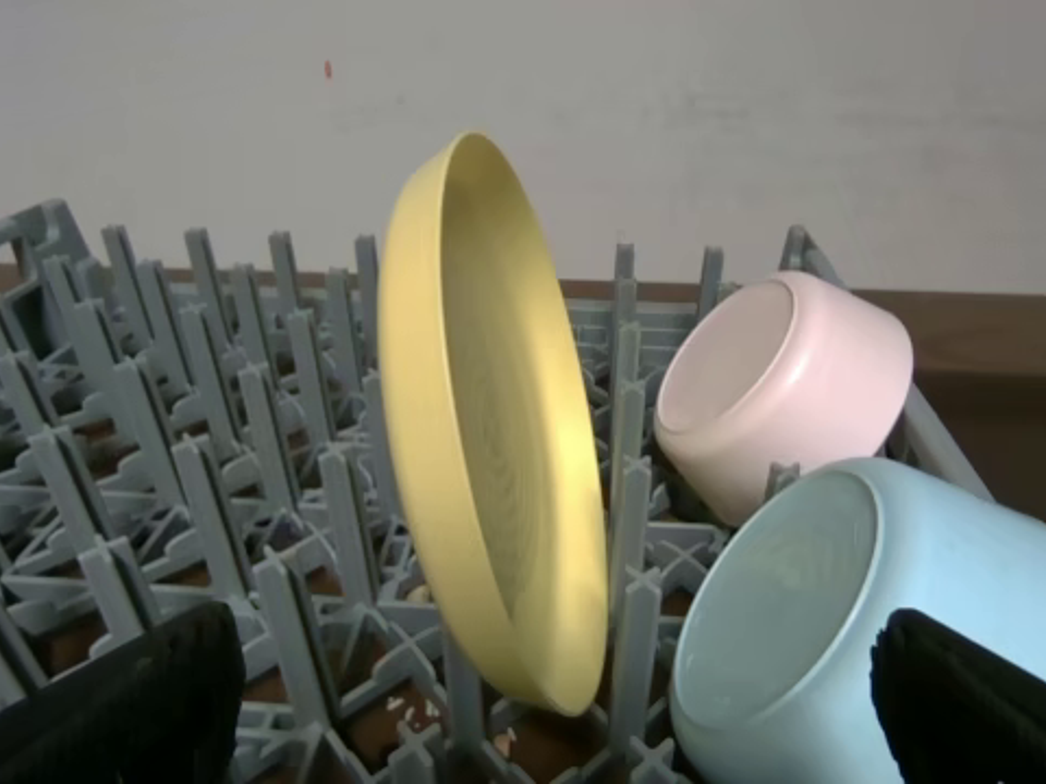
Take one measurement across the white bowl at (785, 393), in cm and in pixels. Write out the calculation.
True size: about 10.8 cm
Opposite edges: (663, 447), (898, 322)
Apparent size = sqrt((898 - 663)^2 + (447 - 322)^2) = 266 px
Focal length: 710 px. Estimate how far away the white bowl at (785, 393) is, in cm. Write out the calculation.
Distance = focal length * true size / apparent size = 710 * 10.8 / 266 = 28.8 cm
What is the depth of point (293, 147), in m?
0.570
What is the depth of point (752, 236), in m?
0.589
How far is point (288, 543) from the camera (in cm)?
32.7
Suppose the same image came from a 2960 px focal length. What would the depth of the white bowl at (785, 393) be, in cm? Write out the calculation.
Distance = focal length * true size / apparent size = 2960 * 10.8 / 266 = 120.2 cm
